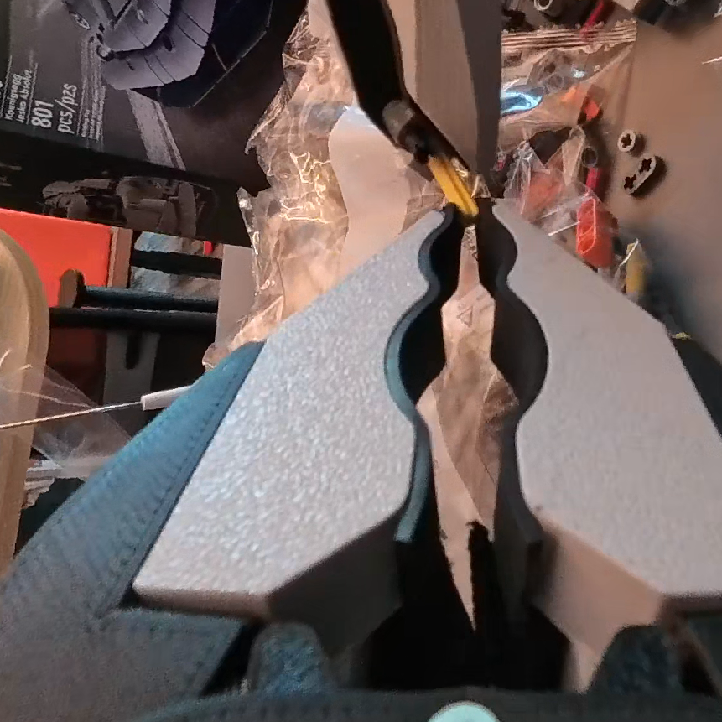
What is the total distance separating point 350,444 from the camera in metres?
0.082

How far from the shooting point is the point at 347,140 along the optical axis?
11.45 inches

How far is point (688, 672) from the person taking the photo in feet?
0.193

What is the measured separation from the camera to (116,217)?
1.639ft
